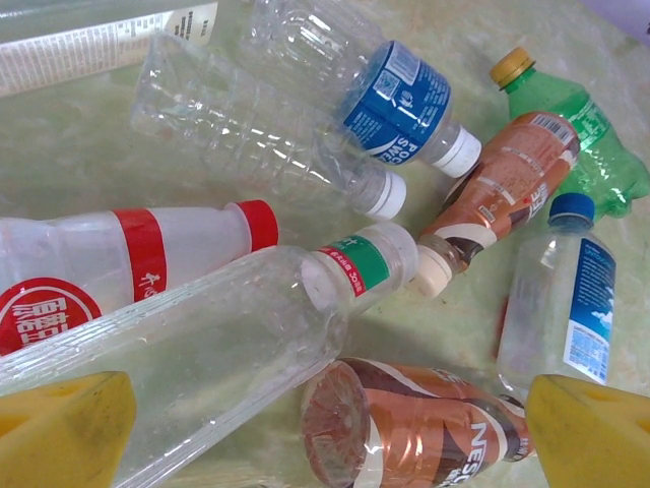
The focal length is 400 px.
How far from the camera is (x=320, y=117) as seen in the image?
8.49 inches

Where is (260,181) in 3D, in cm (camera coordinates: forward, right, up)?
(21.3, -3.4, 3.3)

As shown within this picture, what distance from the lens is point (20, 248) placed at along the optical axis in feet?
0.45

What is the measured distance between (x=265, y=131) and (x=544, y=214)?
268mm

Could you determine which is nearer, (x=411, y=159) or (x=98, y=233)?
(x=98, y=233)

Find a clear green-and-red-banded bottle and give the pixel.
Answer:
[234,346]

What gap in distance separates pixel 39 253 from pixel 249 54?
0.15 m

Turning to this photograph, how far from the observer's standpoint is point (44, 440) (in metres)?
0.07

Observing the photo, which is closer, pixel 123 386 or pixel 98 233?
pixel 123 386

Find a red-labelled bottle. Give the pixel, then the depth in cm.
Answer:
(122,254), 15.4 cm

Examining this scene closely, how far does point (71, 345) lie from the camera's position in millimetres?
123

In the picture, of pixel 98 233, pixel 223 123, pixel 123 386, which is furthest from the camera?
pixel 223 123

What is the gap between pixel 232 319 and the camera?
0.494 feet

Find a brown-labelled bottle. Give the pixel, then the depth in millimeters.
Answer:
[437,427], 179 millimeters

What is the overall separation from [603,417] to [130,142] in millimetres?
225

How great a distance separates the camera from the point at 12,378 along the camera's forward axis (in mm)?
113

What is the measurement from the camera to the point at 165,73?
0.17m

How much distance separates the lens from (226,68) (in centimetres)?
18.7

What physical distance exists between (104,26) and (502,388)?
31.7cm

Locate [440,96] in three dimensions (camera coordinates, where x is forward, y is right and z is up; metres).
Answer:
(0.230, 0.067, 0.085)
